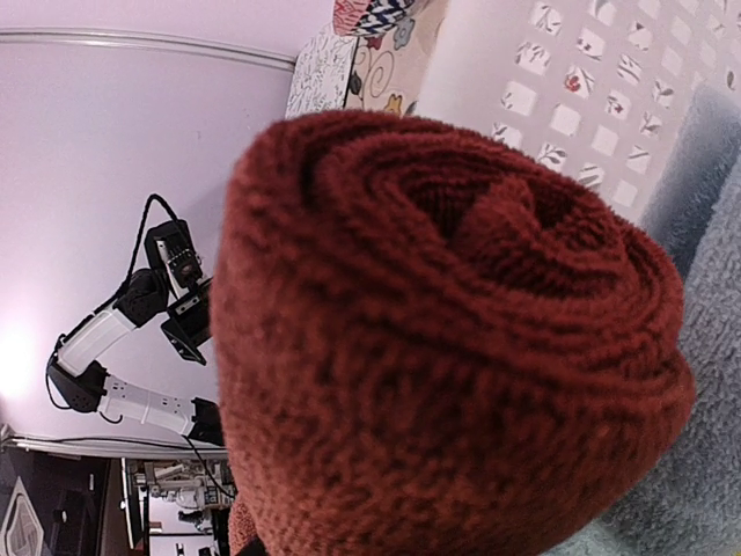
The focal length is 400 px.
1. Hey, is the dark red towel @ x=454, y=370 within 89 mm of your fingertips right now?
yes
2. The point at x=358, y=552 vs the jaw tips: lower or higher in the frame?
lower
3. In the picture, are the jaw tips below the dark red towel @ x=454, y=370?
yes
